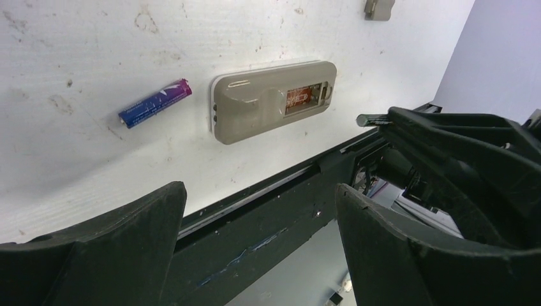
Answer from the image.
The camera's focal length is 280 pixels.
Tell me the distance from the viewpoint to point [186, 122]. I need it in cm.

18.9 cm or so.

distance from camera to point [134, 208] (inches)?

I'd say 4.0 in.

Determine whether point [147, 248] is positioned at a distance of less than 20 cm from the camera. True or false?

true

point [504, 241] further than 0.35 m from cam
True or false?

false

